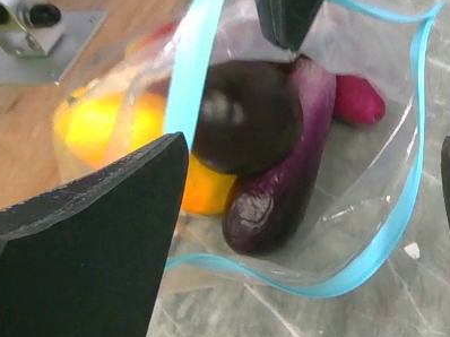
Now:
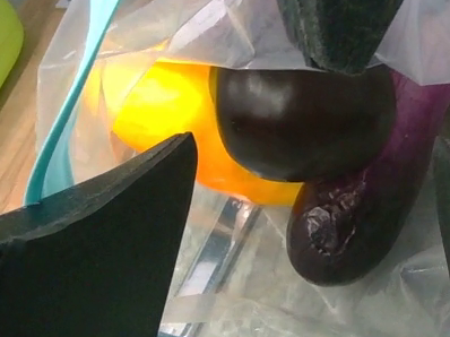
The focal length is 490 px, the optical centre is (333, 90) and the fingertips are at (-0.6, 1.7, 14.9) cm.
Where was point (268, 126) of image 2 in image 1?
[226, 129]
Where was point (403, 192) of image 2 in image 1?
[304, 179]
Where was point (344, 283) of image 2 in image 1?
[265, 254]
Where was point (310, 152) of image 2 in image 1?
[249, 150]
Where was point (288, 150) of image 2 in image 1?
[237, 149]
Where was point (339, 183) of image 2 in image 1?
[261, 176]
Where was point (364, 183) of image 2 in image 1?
[277, 174]
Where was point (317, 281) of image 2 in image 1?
[245, 251]
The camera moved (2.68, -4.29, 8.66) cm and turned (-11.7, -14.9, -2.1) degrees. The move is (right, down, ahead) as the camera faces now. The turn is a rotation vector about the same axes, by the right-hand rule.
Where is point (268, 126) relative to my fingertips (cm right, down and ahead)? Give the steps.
Same point in image 1: (226, 129)
Lens distortion: small
Without the rotation = (226, 129) rotated by (11.7, 14.9, 2.1) degrees = (356, 27)
Parallax in y = 27 - 126 = -99 px
Pixels from centre = 27 - 90 = -63 px
Depth = (focal length * move down - pixels from centre * move ahead) / parallax = (490 * (-4.29) - (-63) * 8.66) / (-99) = (-2102.1 - (-545.58)) / (-99) = -1556.52 / (-99) = 15.7 cm
Right of the camera = (x - centre x) * depth / focal length = (268 - 333) * 15.7 / 490 = -2.1 cm
Down from the camera = (y - centre y) * depth / focal length = (126 - 90) * 15.7 / 490 = 1.2 cm
From the fingertips = (right, down, depth) - fingertips = (-2.1, 1.2, 15.7) - (-0.6, 1.7, 14.9) = (-1.5, -0.5, 0.8) cm
Between the fingers? maybe
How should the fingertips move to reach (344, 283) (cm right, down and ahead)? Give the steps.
Same point in image 1: (265, 254)
Lens distortion: small
Without the rotation = (265, 254) rotated by (11.7, 14.9, 2.1) degrees = (390, 148)
Parallax in y = 148 - 283 = -135 px
Pixels from centre = 148 - 90 = 58 px
Depth = (focal length * move down - pixels from centre * move ahead) / parallax = (490 * (-4.29) - 58 * 8.66) / (-135) = (-2102.1 - 502.28) / (-135) = -2604.38 / (-135) = 19.3 cm
Right of the camera = (x - centre x) * depth / focal length = (344 - 333) * 19.3 / 490 = 0.4 cm
Down from the camera = (y - centre y) * depth / focal length = (283 - 90) * 19.3 / 490 = 7.6 cm
From the fingertips = (right, down, depth) - fingertips = (0.4, 7.6, 19.3) - (-0.6, 1.7, 14.9) = (1.0, 5.9, 4.4) cm
Between the fingers? no
